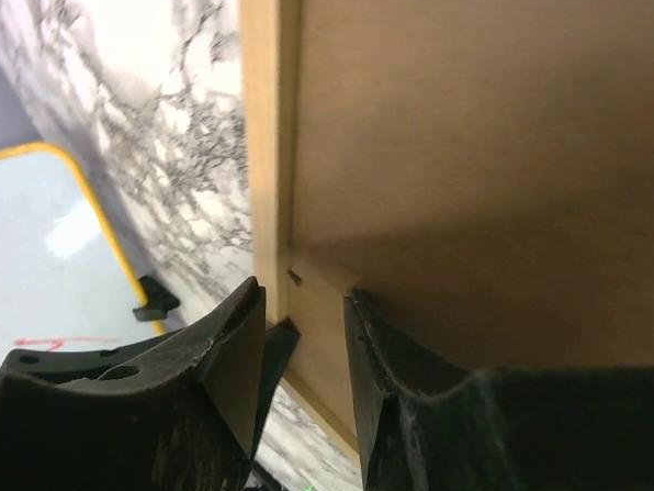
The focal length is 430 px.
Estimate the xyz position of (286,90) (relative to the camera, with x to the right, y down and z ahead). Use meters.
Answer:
(-0.011, -0.042, 0.116)

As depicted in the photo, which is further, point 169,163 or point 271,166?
point 169,163

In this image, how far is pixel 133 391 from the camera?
60 mm

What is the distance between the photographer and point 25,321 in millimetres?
385

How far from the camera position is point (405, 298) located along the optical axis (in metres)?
0.131

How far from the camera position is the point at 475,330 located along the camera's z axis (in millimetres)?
116

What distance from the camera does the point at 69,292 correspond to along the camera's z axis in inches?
14.90

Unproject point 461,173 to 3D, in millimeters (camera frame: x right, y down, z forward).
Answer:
(29, -16, 94)

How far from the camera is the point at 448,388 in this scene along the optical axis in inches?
2.71

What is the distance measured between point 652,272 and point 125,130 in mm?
274

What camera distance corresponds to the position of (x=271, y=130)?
0.409 feet

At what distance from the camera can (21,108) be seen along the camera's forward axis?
504 millimetres

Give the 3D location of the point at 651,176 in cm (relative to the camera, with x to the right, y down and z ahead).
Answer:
(5.2, -1.1, 6.9)

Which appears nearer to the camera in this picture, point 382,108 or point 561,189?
point 561,189

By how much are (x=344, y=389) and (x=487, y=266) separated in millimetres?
119

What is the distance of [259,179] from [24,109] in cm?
51.9

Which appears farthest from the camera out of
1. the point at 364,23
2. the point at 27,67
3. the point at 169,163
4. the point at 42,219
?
the point at 27,67

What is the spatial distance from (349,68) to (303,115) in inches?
0.97

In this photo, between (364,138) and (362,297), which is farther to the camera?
(362,297)

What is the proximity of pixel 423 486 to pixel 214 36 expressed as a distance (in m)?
0.147

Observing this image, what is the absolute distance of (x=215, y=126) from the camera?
0.178 metres

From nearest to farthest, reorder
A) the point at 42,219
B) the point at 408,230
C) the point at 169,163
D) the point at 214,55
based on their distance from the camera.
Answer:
the point at 408,230
the point at 214,55
the point at 169,163
the point at 42,219

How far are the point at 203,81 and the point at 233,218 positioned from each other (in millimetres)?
68
